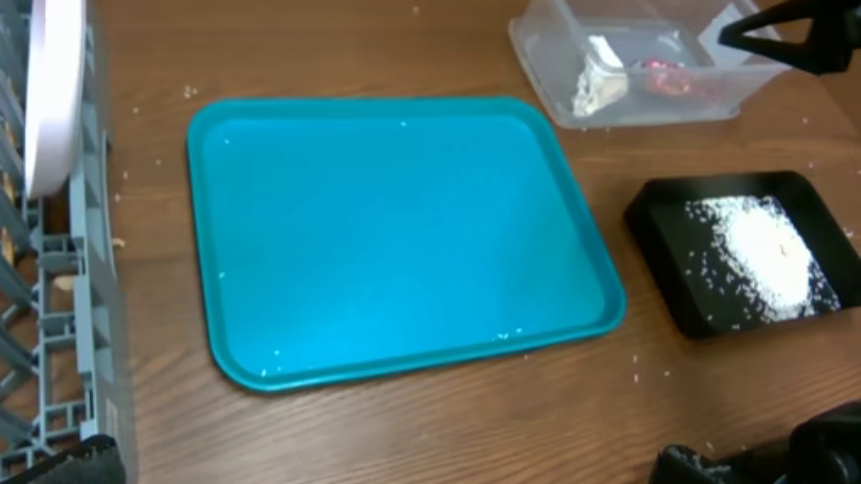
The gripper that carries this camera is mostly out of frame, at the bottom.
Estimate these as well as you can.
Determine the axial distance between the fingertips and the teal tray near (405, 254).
42.2 centimetres.

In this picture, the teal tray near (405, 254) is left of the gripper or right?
Right.

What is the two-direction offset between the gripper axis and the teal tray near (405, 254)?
Right 1.5 centimetres, then down 15.2 centimetres.

